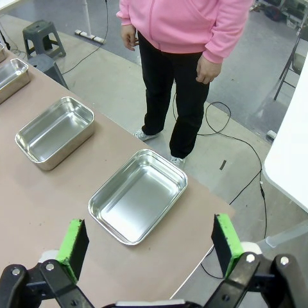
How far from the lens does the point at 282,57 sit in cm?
238.4

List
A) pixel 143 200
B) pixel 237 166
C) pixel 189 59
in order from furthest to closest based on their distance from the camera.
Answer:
pixel 237 166 > pixel 189 59 > pixel 143 200

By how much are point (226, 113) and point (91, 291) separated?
172.3cm

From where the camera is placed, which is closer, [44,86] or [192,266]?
[192,266]

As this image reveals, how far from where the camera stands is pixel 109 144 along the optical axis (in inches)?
21.78

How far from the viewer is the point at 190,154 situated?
1.604 meters

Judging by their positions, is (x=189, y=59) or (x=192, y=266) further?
(x=189, y=59)

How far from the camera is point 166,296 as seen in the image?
37.9 cm

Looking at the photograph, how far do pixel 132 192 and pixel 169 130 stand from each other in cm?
124.6

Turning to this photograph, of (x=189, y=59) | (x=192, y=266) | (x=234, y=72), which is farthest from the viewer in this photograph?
(x=234, y=72)

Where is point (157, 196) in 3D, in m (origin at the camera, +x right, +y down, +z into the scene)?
(0.007, 0.090, 0.490)

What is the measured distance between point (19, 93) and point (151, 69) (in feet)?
2.161

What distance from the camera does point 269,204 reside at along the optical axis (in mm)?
1427

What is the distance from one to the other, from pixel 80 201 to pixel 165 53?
0.687 metres

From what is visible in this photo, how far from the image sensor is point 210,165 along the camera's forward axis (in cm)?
157.0

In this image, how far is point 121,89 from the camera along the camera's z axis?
195.1 cm

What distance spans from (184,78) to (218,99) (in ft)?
3.417

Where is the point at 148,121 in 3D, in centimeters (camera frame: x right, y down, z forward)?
(-3.5, -21.4, 152.0)

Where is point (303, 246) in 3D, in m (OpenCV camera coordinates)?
(1.025, 0.613, 1.244)

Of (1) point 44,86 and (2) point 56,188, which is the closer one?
(2) point 56,188

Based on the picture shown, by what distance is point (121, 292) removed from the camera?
37.9 centimetres

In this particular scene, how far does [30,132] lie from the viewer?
524mm

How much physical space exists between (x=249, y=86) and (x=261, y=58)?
620 millimetres
